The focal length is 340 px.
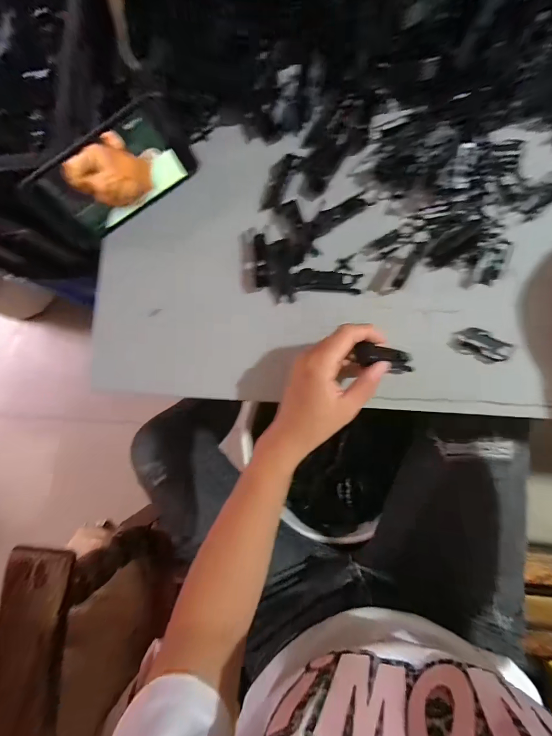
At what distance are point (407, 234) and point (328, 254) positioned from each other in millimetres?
77

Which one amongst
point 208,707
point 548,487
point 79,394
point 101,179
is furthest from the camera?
point 79,394

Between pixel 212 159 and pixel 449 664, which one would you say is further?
pixel 212 159

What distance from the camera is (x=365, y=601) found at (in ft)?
1.288

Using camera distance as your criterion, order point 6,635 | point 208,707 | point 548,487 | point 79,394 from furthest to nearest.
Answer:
1. point 79,394
2. point 548,487
3. point 6,635
4. point 208,707

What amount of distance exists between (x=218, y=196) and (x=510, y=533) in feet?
1.736

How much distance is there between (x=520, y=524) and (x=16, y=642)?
0.616 metres

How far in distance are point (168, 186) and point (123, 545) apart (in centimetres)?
53.8

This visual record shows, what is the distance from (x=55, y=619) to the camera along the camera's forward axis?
40.2 cm

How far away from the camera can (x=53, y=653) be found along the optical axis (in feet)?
1.299

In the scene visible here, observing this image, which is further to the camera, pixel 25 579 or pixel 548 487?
pixel 548 487

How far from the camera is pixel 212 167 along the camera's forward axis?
38.4cm

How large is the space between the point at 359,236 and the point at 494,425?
0.910ft

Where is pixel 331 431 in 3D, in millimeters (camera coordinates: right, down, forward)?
(49, 56, 293)

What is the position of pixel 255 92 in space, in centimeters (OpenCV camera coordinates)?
(-2.2, -29.7, 36.1)

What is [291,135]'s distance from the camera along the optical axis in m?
0.366

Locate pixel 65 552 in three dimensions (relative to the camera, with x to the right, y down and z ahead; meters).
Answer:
(-0.270, 0.237, 0.431)

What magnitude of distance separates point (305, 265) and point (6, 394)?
138.7 cm

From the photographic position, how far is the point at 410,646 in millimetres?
267

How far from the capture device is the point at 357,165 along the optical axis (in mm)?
346

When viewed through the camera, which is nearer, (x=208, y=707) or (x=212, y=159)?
(x=208, y=707)

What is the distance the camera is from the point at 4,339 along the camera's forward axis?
1.103 m

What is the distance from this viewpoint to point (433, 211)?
0.331m
